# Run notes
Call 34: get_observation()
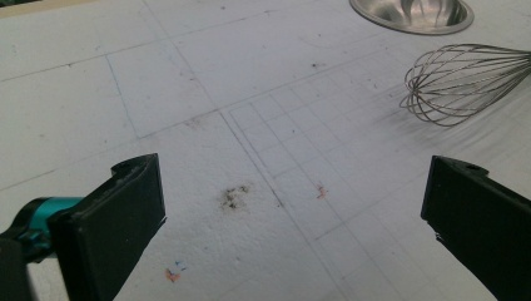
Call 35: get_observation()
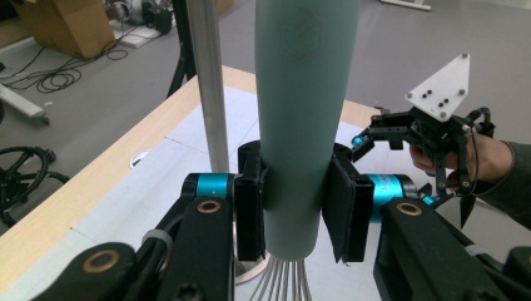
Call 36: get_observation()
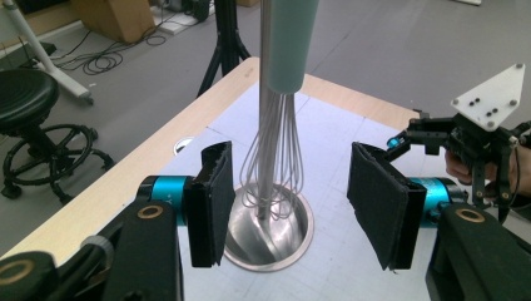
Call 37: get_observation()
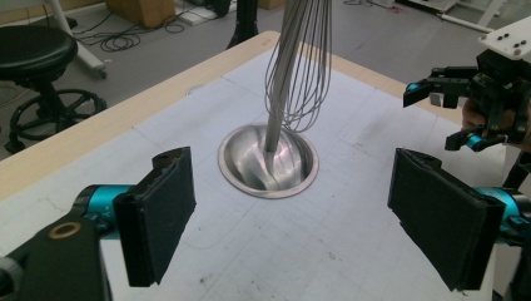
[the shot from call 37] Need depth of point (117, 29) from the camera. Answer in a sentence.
The depth at point (117, 29) is 75.9 in.
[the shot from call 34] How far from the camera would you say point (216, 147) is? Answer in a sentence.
The estimated depth of point (216, 147) from the camera is 7.7 in.
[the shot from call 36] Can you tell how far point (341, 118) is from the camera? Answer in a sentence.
Point (341, 118) is at a depth of 21.7 in.
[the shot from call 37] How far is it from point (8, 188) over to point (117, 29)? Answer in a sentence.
Measured point to point, point (8, 188) and point (117, 29) are 77.7 in apart.
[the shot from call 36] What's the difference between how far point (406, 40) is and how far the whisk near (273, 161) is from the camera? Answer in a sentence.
The front-to-back separation from the whisk near (273, 161) back to point (406, 40) is 65.5 in.
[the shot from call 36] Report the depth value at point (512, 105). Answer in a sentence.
Point (512, 105) appears at a camera distance of 11.0 in.
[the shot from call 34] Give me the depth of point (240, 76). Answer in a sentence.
The depth at point (240, 76) is 9.8 in.
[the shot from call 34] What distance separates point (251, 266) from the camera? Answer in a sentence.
The distance between the lens and point (251, 266) is 5.7 in.
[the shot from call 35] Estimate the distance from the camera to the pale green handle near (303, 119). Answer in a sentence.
The picture puts the pale green handle near (303, 119) at a depth of 3.1 in.
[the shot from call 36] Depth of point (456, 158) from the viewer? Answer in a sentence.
The picture puts point (456, 158) at a depth of 13.9 in.
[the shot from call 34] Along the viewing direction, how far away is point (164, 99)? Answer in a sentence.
The depth of point (164, 99) is 8.9 in.
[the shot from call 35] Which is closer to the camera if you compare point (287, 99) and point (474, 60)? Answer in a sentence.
In the depth comparison of point (287, 99) and point (474, 60), the closer one is point (287, 99).
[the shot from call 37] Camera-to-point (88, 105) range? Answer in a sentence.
The distance between the lens and point (88, 105) is 51.6 in.
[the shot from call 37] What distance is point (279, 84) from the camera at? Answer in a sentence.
Point (279, 84) lies at roughly 12.1 in from the camera.
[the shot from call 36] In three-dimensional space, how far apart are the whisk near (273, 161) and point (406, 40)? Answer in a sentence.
Measured in 3D, the distance from the whisk near (273, 161) to point (406, 40) is 83.0 in.
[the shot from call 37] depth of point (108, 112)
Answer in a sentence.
Measured from the camera, point (108, 112) is 18.2 in away.
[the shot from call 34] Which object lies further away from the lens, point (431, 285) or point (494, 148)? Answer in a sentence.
When point (431, 285) and point (494, 148) are compared by camera distance, the farther is point (494, 148).
